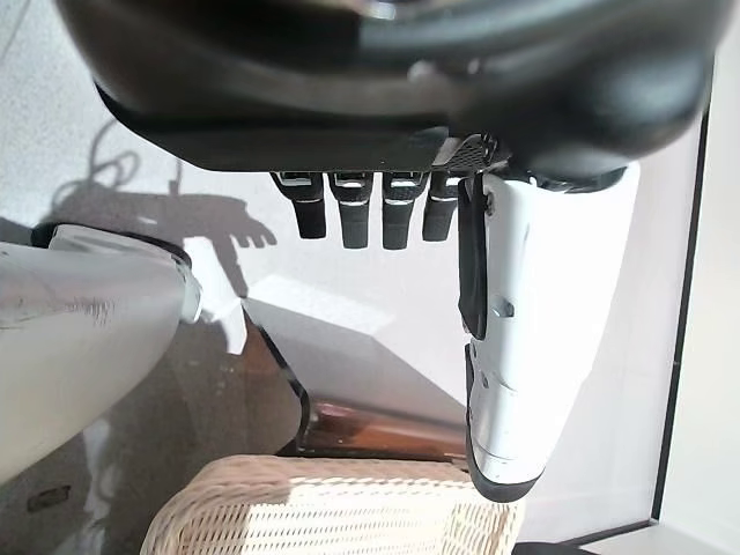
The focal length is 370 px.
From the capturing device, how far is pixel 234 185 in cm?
51.8

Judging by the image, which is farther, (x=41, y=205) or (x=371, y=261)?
(x=371, y=261)

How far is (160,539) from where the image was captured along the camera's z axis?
0.640 feet

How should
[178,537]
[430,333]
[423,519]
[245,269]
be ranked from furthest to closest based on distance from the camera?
[430,333] → [245,269] → [423,519] → [178,537]

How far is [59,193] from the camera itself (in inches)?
16.49

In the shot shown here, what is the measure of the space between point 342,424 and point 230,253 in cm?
31.4

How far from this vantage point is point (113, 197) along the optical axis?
0.445 metres

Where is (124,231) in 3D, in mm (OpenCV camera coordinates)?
(-311, -50, 450)

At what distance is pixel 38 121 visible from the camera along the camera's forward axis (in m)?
0.411

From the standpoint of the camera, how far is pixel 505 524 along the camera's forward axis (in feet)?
1.124

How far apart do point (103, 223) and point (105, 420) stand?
231mm

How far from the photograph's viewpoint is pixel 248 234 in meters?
0.527

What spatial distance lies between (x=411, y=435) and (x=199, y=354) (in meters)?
0.312

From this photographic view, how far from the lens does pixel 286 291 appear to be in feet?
1.827

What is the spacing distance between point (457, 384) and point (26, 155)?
73.8 centimetres

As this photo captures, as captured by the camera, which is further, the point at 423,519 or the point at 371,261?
the point at 371,261

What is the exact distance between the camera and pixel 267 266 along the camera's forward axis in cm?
54.2

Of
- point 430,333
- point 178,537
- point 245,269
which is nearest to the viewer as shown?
point 178,537

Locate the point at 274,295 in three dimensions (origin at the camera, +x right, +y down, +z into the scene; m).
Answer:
(-0.157, 0.032, 0.547)

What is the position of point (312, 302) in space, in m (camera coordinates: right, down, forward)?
(-0.107, 0.045, 0.582)

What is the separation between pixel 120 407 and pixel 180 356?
0.274 ft

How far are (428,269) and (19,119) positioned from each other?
1.976ft

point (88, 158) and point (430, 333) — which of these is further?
point (430, 333)
